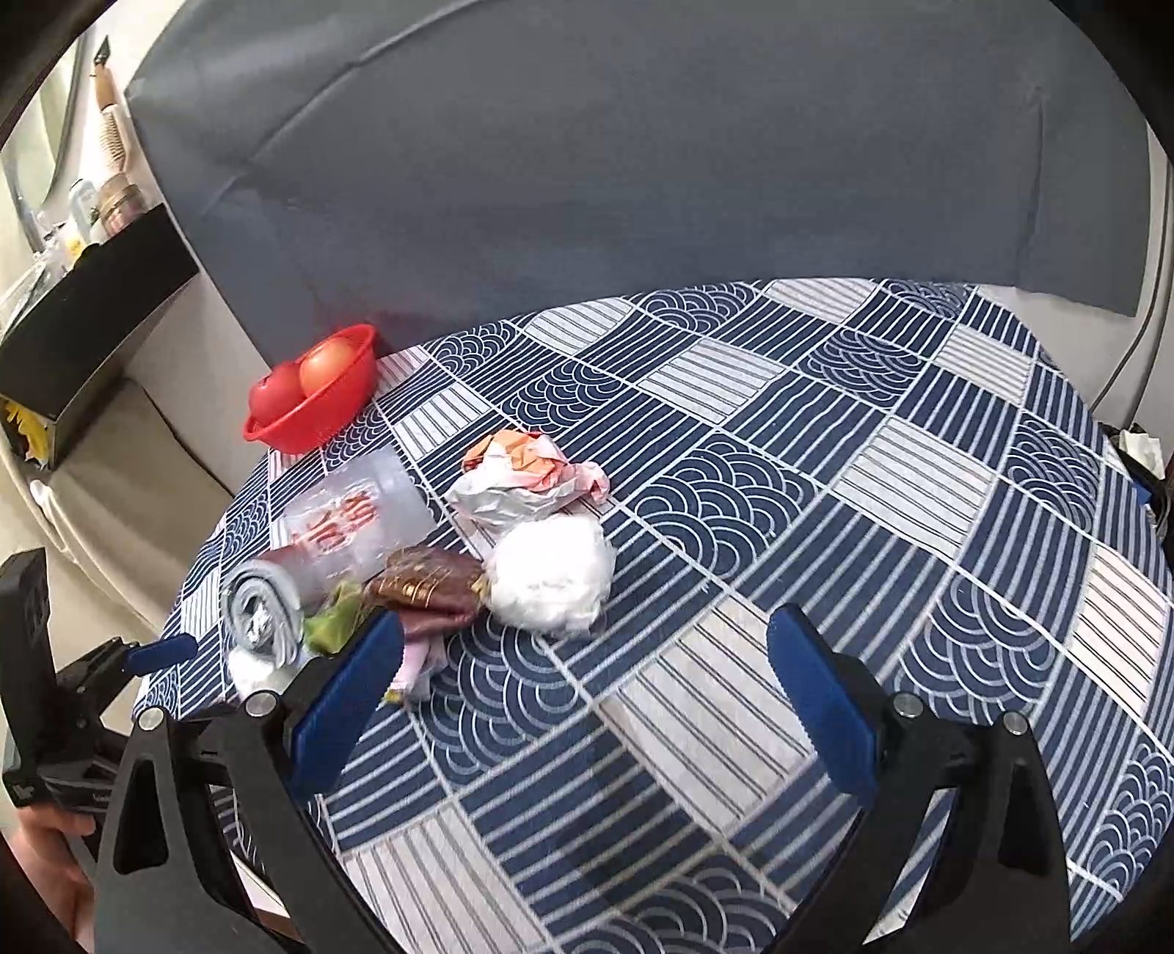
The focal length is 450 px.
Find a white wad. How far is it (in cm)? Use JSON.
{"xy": [551, 573], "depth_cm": 19.9}
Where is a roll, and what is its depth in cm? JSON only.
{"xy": [265, 610], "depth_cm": 19.7}
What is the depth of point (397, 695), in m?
0.20
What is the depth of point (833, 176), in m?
0.28
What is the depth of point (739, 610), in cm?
19.8
